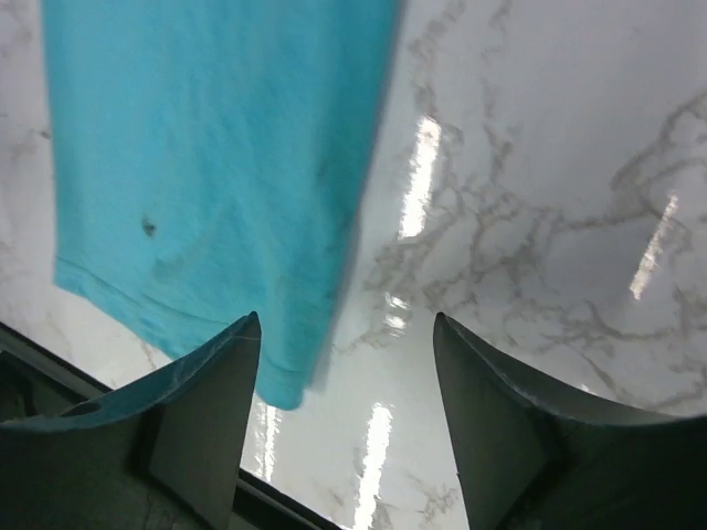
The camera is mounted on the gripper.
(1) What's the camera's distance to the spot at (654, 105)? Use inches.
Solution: About 4.6 inches.
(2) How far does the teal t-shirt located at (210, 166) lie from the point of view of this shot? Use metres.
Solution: About 0.195 metres.
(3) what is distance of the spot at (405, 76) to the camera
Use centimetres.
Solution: About 14.7 centimetres.
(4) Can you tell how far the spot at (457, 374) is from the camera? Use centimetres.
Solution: About 11.6 centimetres.
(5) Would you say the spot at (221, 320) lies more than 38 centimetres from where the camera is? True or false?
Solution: False.
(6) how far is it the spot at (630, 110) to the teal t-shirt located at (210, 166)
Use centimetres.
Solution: About 16.1 centimetres.
